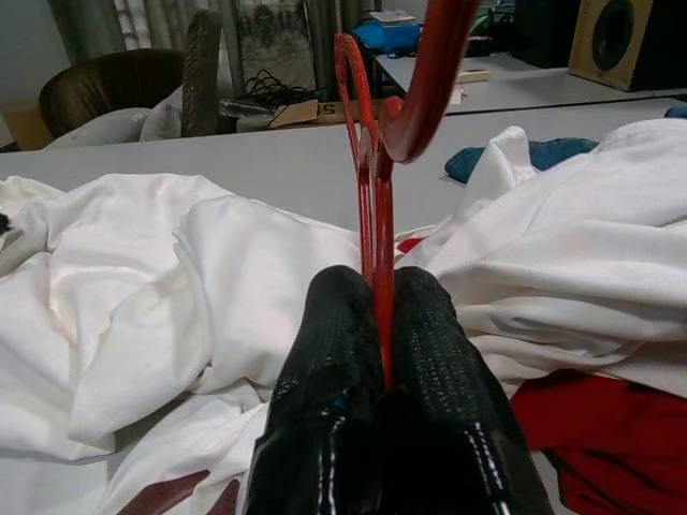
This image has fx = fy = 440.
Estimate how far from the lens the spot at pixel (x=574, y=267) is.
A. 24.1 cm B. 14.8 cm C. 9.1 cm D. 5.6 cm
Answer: B
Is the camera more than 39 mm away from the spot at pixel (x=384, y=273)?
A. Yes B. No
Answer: A
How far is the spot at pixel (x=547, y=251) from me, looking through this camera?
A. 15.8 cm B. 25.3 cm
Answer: A
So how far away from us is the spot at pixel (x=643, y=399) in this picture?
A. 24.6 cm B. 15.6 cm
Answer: B
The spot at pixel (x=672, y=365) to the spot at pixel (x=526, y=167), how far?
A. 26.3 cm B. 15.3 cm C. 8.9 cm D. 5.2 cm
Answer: B
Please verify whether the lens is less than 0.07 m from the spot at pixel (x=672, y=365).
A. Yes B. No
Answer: B
